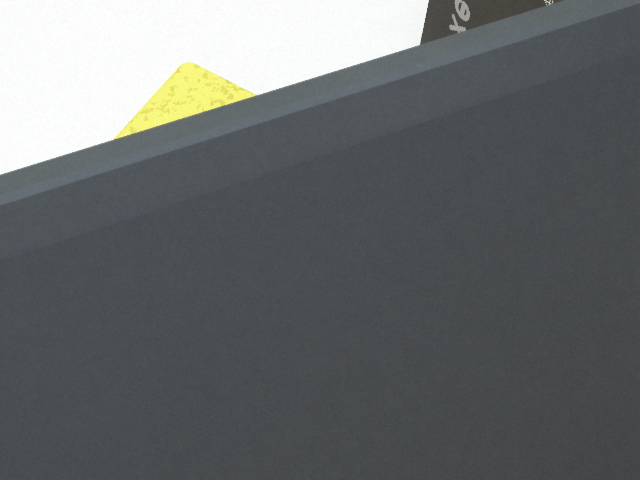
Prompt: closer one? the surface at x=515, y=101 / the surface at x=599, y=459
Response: The surface at x=515, y=101.

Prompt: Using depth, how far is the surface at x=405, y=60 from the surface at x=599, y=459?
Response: 9.2 centimeters.

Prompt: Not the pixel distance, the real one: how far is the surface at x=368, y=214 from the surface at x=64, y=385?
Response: 5.1 centimeters.

